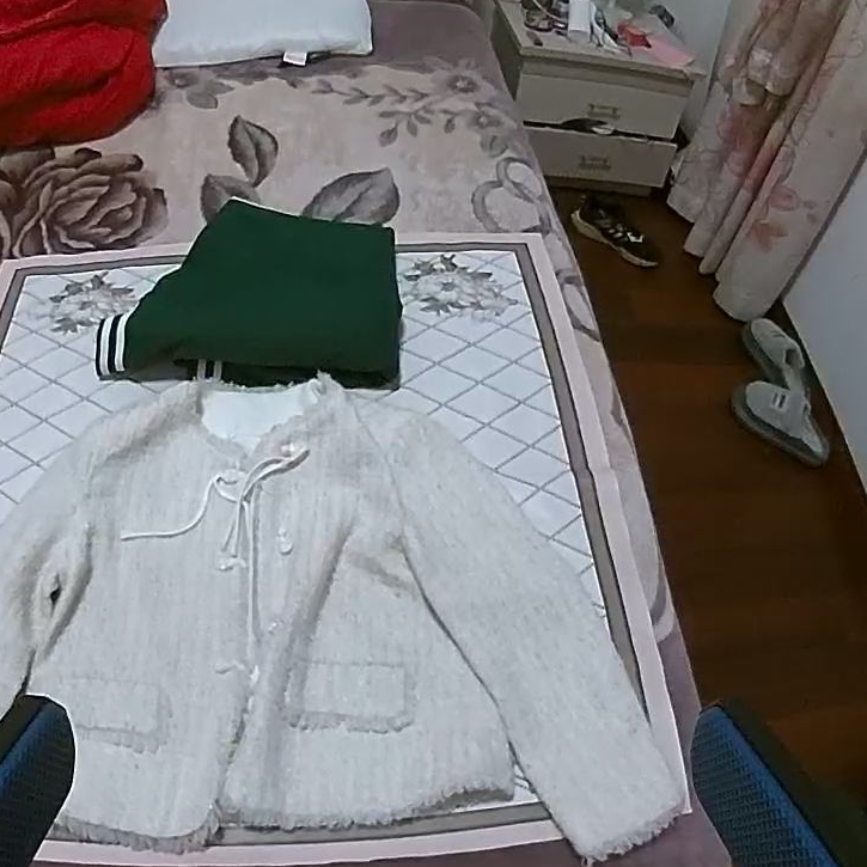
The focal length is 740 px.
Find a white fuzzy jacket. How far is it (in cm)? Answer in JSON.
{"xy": [325, 626], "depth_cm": 74.9}
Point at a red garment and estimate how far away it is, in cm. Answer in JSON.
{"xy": [6, 31], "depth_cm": 96.1}
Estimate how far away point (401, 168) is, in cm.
114.9
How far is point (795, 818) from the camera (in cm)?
7.5
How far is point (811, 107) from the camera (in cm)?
115.5
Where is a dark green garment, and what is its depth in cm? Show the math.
Location: (272, 295)
Opposite edges: (152, 287), (400, 300)
Apparent size = √((400 − 152)² + (300 − 287)²) = 248 px
Real size ≈ 31.9 cm
Distance from the camera = focal length × real size ÷ apparent size = 740 × 31.9 ÷ 248 = 95.2 cm
